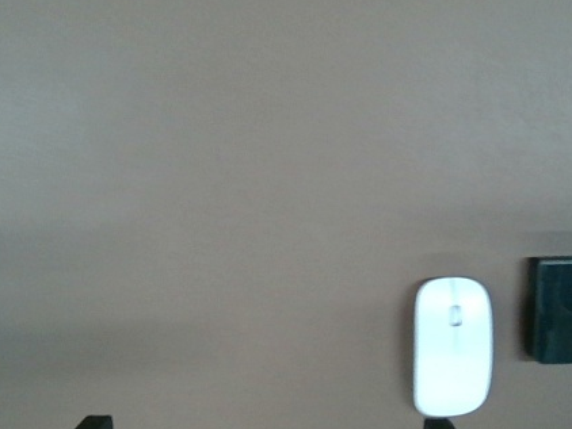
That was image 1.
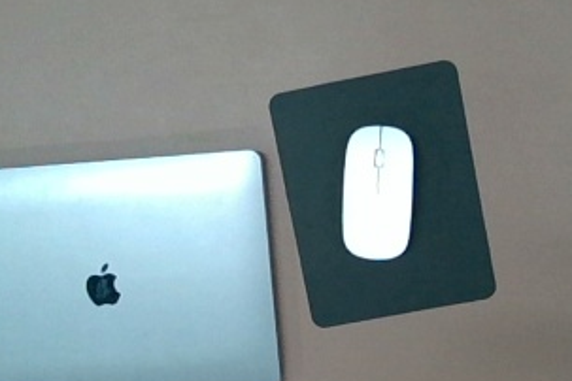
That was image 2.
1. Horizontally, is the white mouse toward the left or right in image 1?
right
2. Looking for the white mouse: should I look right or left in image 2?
right
